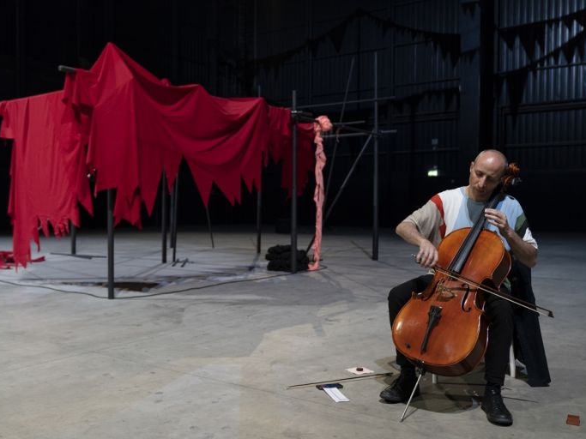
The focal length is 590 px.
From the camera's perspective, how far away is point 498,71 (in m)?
16.9

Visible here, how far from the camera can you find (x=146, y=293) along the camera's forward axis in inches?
234

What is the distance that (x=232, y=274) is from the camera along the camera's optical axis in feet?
24.5

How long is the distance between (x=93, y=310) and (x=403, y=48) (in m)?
15.5

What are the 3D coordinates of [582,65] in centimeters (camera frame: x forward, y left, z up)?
(1593, -776, 412)

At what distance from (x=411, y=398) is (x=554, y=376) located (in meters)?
1.12

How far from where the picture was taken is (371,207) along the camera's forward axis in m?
19.2

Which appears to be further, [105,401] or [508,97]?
[508,97]

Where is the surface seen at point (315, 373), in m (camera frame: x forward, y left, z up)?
(3.21, -0.12, -0.84)

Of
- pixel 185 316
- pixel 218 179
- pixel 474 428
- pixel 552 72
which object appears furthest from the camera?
pixel 552 72

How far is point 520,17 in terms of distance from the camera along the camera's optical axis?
54.3 feet

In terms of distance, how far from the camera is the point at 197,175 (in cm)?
593

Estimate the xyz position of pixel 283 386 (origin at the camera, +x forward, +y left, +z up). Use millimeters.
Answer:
(2974, 48, -844)

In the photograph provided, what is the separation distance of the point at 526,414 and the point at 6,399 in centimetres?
238

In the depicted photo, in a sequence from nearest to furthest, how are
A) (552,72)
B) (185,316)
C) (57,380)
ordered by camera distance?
(57,380)
(185,316)
(552,72)

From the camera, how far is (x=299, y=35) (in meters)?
20.2

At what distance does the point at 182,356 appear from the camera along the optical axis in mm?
3551

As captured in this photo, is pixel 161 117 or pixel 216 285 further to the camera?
pixel 216 285

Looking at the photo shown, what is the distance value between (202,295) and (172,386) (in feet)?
9.57

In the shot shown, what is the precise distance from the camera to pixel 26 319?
4609 millimetres

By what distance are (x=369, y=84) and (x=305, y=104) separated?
2.46 meters

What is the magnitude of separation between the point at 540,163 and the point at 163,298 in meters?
13.7

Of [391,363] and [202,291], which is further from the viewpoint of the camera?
[202,291]
